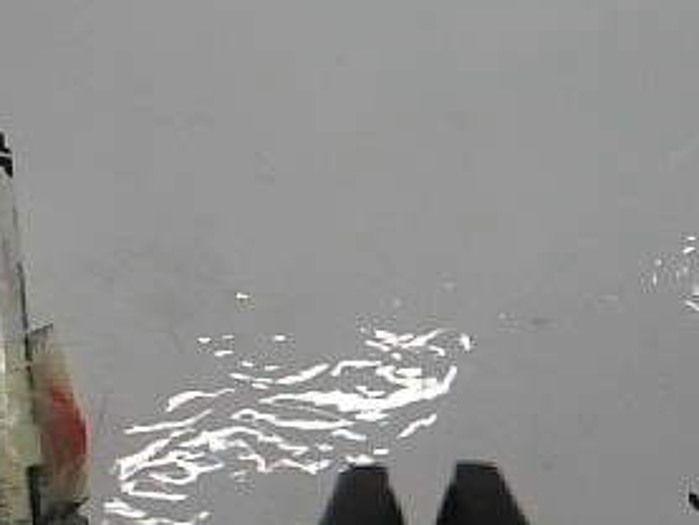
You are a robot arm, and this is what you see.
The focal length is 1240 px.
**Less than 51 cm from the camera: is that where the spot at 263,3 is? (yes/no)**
Yes.

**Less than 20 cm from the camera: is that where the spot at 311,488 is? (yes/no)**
No.

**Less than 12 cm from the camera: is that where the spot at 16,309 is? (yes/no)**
No.

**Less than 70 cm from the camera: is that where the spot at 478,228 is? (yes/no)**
Yes.

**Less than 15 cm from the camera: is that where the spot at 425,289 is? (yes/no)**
No.

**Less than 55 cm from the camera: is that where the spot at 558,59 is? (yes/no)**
Yes.

